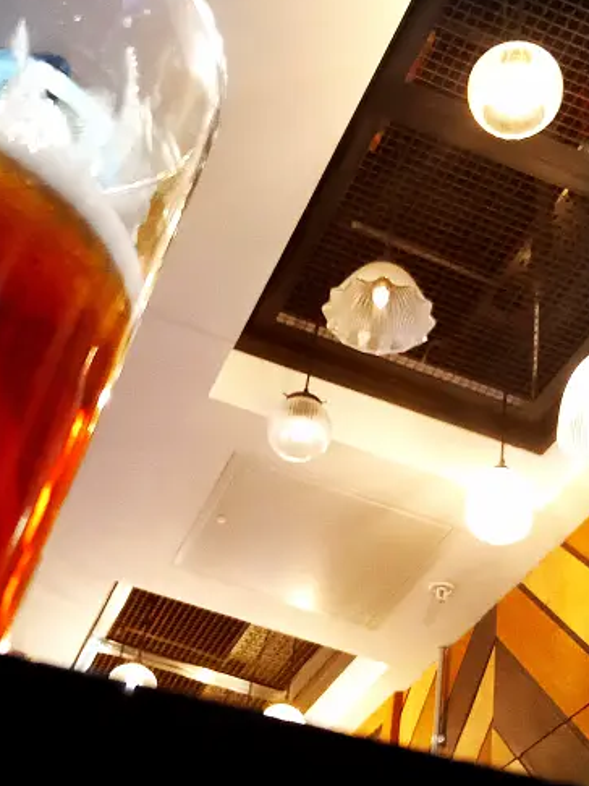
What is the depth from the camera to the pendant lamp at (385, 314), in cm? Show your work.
Edges: (322, 308), (432, 308)
Actual size across the view ≈ 23.7 cm
Size in the image = 432 − 322 = 110 px
Focal length ≈ 1340 px
Distance from the camera = focal length × actual size / size in the image = 1340 × 23.7 / 110 = 288.7 cm
